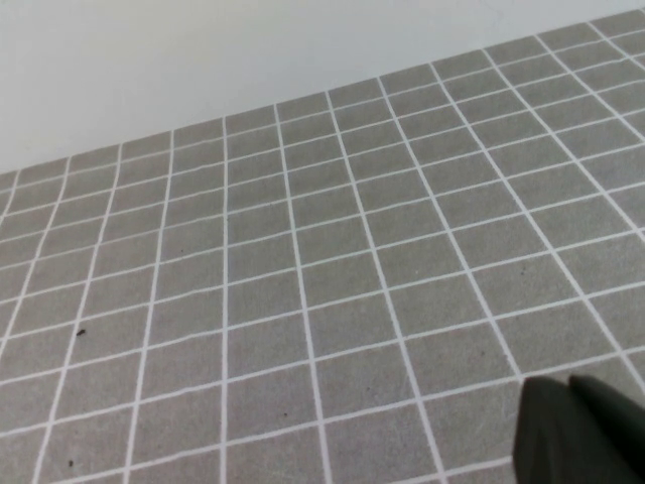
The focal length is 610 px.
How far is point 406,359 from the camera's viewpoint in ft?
0.872

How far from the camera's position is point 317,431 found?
24.6 cm

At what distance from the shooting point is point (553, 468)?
8.7 cm

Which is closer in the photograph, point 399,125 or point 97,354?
point 97,354

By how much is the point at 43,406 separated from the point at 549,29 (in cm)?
42.3

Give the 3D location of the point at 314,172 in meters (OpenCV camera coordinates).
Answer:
(-0.004, -0.053, 0.393)

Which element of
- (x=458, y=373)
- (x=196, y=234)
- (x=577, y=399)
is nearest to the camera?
(x=577, y=399)

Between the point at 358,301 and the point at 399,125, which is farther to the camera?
the point at 399,125

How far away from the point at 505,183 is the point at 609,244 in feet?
0.233

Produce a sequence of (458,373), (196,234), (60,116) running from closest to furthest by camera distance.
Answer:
(458,373)
(196,234)
(60,116)

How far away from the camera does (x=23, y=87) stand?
44.4 cm

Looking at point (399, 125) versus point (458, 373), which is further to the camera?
point (399, 125)

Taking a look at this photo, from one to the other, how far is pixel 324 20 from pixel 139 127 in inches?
6.32

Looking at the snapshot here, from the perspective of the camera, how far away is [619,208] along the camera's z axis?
311 mm

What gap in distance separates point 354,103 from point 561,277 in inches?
8.79

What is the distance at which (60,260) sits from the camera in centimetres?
37.6

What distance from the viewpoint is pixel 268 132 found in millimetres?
444

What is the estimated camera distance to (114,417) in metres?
0.273

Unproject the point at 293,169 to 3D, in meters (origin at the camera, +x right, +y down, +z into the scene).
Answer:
(-0.018, -0.056, 0.400)

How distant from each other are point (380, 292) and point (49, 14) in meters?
0.307

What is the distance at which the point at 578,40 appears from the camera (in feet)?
1.461

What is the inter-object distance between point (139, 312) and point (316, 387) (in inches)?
4.55

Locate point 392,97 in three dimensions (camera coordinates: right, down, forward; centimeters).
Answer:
(5.2, -11.5, 44.5)
